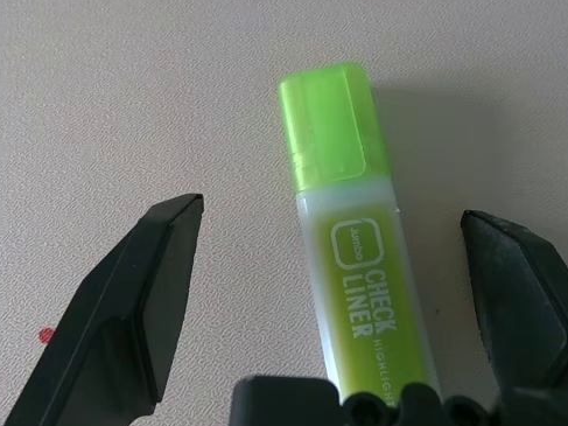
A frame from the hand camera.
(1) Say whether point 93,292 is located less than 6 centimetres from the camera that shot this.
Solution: No
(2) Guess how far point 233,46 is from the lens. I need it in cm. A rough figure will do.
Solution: 14 centimetres
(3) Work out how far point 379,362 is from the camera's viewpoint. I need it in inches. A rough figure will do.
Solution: 4 inches
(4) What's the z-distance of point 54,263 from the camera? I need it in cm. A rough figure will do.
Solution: 13 centimetres
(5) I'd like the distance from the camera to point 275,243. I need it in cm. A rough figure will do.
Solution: 12 centimetres
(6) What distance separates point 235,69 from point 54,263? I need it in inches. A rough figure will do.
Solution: 3 inches
